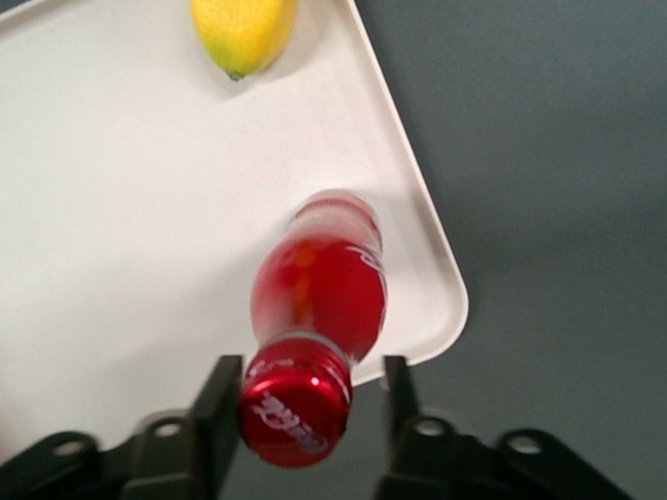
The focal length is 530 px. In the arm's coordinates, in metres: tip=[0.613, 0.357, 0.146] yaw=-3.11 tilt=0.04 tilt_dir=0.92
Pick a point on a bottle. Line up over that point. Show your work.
Bottle: pixel (321, 285)
Where the gripper would land: (305, 383)
Error right in the picture ≈ 0.004 m
Error up in the picture ≈ 0.022 m
Picture right, in the arm's axes = (cos(yaw), sin(yaw)) = (cos(-3.11), sin(-3.11)) = (-1.000, -0.032)
Picture up, in the arm's axes = (-sin(yaw), cos(yaw)) = (0.032, -1.000)
Move = error right × picture right + error up × picture up = 0.004 × (-1.000, -0.032) + 0.022 × (0.032, -1.000) = (-0.003, -0.022) m
Target = tip + move = (0.613, 0.357) + (-0.003, -0.022) = (0.610, 0.335) m
Length of the move = √((-0.003)² + (-0.022)²) = 0.022 m
Lined up already (within 0.02 m)? 0.022 ≥ 0.02, so no
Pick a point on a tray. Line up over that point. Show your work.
Tray: pixel (100, 216)
Where the gripper would land: (305, 383)
Error right in the picture ≈ -0.133 m
Error up in the picture ≈ 0.023 m
Picture right, in the arm's axes = (cos(yaw), sin(yaw)) = (cos(-3.11), sin(-3.11)) = (-1.000, -0.032)
Picture up, in the arm's axes = (-sin(yaw), cos(yaw)) = (0.032, -1.000)
Move = error right × picture right + error up × picture up = -0.133 × (-1.000, -0.032) + 0.023 × (0.032, -1.000) = (0.134, -0.019) m
Target = tip + move = (0.613, 0.357) + (0.134, -0.019) = (0.747, 0.338) m
Length of the move = √(0.134² + (-0.019)²) = 0.135 m
Lined up already (within 0.02 m)? 0.135 ≥ 0.02, so no
